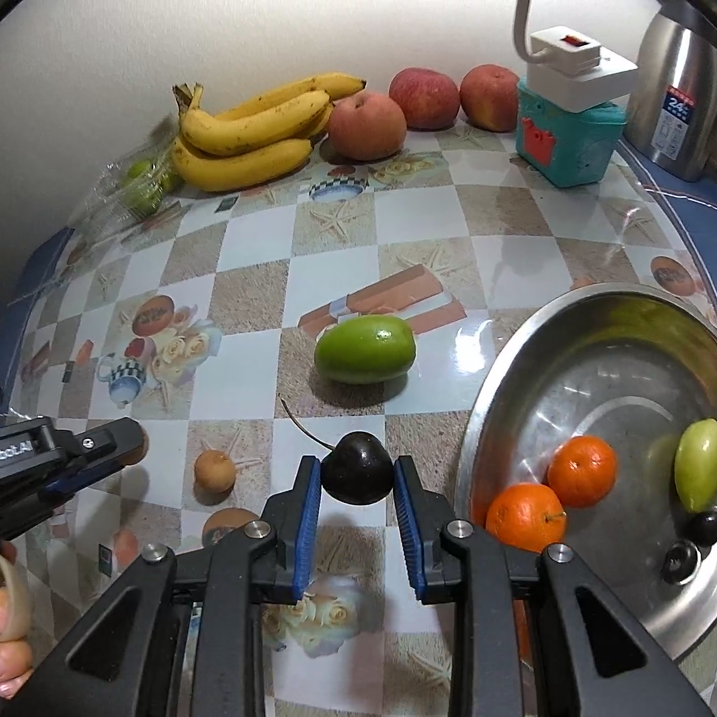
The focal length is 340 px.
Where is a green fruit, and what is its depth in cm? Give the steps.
Location: (368, 349)
Endpoints: (314, 356), (415, 343)
Apparent span = sqrt((415 - 314)^2 + (356 - 343)^2) = 102 px
Actual span: about 5.5 cm
Distance from the camera = focal length * actual span / apparent span = 340 * 5.5 / 102 = 18.3 cm
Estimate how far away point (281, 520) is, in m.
0.082
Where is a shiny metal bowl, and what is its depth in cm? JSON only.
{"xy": [625, 364], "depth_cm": 16.1}
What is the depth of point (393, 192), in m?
0.244
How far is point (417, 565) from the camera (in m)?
0.070
